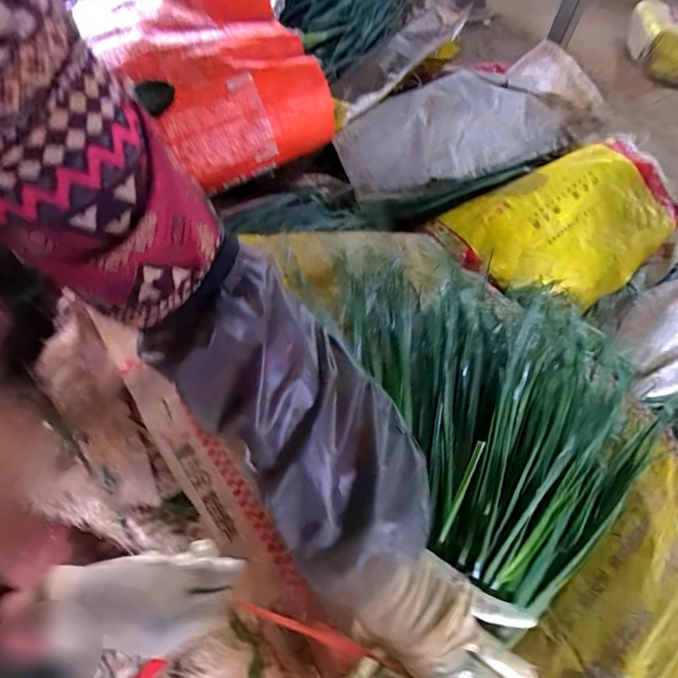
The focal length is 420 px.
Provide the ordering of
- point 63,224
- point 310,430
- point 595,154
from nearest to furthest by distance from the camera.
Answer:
1. point 63,224
2. point 310,430
3. point 595,154

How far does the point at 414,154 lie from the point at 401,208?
0.410 feet

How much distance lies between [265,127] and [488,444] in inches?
20.30

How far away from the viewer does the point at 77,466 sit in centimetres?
47.2

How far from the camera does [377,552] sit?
0.276m

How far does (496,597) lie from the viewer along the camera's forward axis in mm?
345

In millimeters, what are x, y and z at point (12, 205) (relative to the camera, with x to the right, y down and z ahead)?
(-126, -51, 163)

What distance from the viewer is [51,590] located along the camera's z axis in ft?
0.949

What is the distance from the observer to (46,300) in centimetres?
57.6

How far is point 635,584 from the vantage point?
1.371 ft

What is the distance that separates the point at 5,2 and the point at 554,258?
78.3 centimetres

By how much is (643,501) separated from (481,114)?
73.9 cm

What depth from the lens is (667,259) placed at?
2.522 feet

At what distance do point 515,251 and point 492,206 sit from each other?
0.090 meters

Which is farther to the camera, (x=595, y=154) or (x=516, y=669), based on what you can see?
(x=595, y=154)

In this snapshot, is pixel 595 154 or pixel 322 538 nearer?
pixel 322 538

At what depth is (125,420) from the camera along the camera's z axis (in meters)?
0.451

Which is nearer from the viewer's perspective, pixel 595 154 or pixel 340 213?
pixel 340 213

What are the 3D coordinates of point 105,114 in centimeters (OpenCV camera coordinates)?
(-9.3, -8.9, 16.8)

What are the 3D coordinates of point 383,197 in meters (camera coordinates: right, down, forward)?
(0.080, -0.255, 0.766)

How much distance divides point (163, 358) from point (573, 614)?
1.437 feet

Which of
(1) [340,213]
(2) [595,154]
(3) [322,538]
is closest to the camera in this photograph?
(3) [322,538]

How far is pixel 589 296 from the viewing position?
0.739 m
